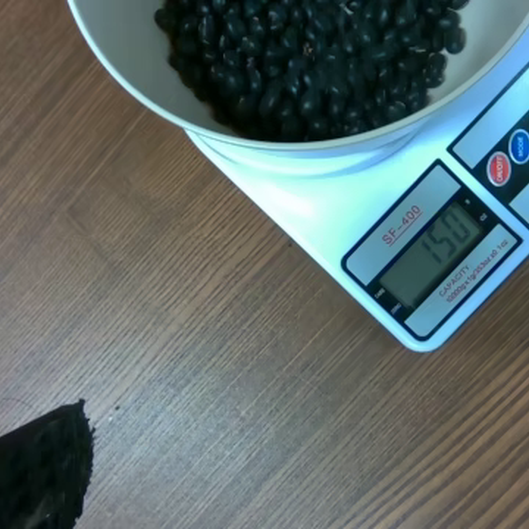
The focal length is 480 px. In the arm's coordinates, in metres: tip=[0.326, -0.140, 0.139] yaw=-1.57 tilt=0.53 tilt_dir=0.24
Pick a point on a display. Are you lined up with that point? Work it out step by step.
Display: pixel (443, 244)
Going straight down, the gripper lands at: (362, 349)
Gap right in the picture ≈ 0.038 m
Gap up in the picture ≈ 0.052 m
Picture right, in the arm's axes = (cos(yaw), sin(yaw)) = (cos(-1.57), sin(-1.57)) = (0.001, -1.000)
Picture up, in the arm's axes = (-sin(yaw), cos(yaw)) = (1.000, 0.001)
Move = gap right × picture right + gap up × picture up = 0.038 × (0.001, -1.000) + 0.052 × (1.000, 0.001) = (0.052, -0.038) m
Target = tip + move = (0.326, -0.140) + (0.052, -0.038) = (0.378, -0.178) m
Distance to move = √(0.052² + (-0.038)²) = 0.064 m
Lined up (within 0.02 m)? 0.064 ≥ 0.02, so no
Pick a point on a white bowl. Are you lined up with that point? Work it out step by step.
White bowl: pixel (128, 43)
Going straight down, the gripper lands at: (362, 349)
Gap right in the picture ≈ -0.084 m
Gap up in the picture ≈ 0.121 m
Picture right, in the arm's axes = (cos(yaw), sin(yaw)) = (cos(-1.57), sin(-1.57)) = (0.001, -1.000)
Picture up, in the arm's axes = (-sin(yaw), cos(yaw)) = (1.000, 0.001)
Move = gap right × picture right + gap up × picture up = -0.084 × (0.001, -1.000) + 0.121 × (1.000, 0.001) = (0.121, 0.084) m
Target = tip + move = (0.326, -0.140) + (0.121, 0.084) = (0.447, -0.056) m
Distance to move = √(0.121² + 0.084²) = 0.147 m
Lined up (within 0.02 m)? 0.147 ≥ 0.02, so no
